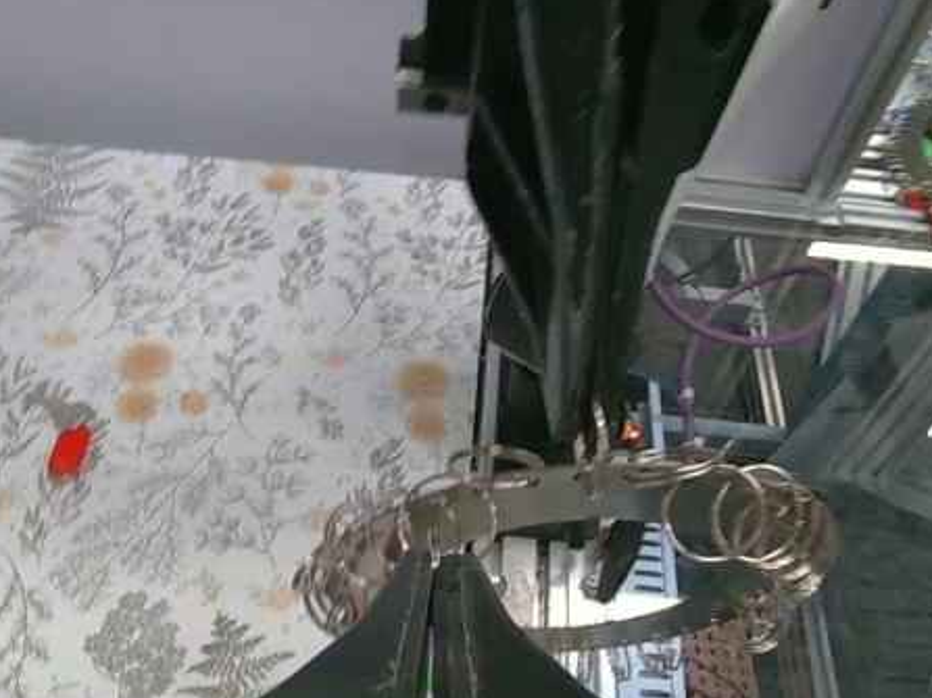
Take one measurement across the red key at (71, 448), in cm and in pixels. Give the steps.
Physical size ≈ 3.7 cm
Endpoints: (60, 476), (80, 427)
Apparent size = √((80 − 60)² + (476 − 427)²) = 53 px
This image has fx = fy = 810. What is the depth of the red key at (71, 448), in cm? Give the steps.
Distance from the camera = focal length × physical size / apparent size = 810 × 3.7 / 53 = 56.5 cm
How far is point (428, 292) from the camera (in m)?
0.647
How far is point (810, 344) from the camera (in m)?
0.643
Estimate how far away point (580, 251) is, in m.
0.155
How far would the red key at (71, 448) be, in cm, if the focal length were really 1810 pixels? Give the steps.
Distance from the camera = focal length × physical size / apparent size = 1810 × 3.7 / 53 = 126.4 cm
